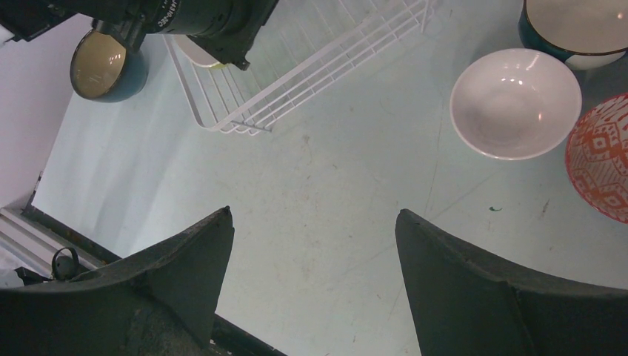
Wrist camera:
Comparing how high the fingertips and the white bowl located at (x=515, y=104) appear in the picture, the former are lower.
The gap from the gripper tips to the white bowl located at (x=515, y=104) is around 0.31 m.
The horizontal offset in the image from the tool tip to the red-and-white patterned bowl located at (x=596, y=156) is 0.27 m right.
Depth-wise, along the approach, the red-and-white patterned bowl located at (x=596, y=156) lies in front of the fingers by 0.13 m.
